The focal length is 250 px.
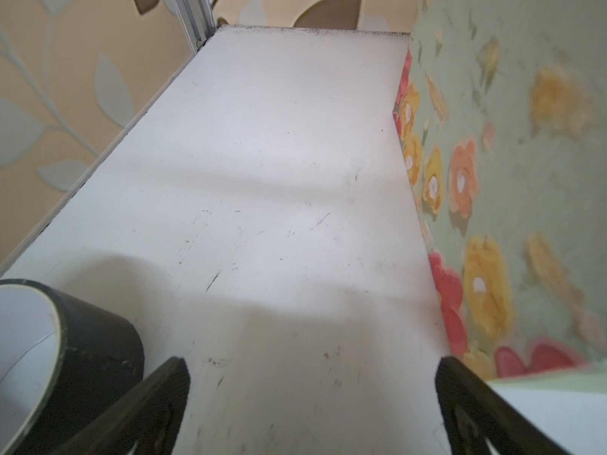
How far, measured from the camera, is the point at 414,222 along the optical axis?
17.5cm

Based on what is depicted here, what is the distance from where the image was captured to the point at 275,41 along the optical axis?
0.33 m

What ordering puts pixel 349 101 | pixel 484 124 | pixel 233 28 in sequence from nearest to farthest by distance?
pixel 484 124
pixel 349 101
pixel 233 28

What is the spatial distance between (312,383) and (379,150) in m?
0.17

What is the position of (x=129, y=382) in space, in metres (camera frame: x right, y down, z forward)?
(-0.087, 0.073, 0.131)

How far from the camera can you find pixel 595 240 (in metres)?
0.06

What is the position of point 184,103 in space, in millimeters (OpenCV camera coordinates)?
(-125, -123, 274)

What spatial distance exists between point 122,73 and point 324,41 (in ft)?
0.83

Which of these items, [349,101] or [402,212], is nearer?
[402,212]

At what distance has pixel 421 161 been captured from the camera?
171 millimetres

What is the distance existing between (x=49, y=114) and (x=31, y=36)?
6.0 centimetres

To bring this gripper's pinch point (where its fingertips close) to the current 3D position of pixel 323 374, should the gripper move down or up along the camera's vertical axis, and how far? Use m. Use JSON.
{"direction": "down", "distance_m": 0.021}

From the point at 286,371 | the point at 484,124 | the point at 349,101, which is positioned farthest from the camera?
the point at 349,101

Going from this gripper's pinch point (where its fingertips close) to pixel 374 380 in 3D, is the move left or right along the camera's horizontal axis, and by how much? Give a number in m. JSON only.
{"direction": "right", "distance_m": 0.034}

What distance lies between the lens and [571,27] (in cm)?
6.5

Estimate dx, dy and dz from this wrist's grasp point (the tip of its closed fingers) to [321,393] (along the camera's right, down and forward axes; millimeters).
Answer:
(6, 27, 34)

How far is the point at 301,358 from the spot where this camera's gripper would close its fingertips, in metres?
0.05

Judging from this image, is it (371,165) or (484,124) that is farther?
(371,165)

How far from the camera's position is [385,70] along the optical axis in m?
0.28

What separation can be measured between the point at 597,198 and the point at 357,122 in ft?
0.65

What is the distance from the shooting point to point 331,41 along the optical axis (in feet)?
1.06

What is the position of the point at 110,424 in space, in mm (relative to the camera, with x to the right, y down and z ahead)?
(-48, 45, 64)

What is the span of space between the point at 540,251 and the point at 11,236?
1.250 ft

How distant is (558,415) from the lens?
0.11 meters

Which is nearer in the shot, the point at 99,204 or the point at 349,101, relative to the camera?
the point at 99,204

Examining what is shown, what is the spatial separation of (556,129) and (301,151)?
0.565ft

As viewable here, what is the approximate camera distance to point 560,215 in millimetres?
68
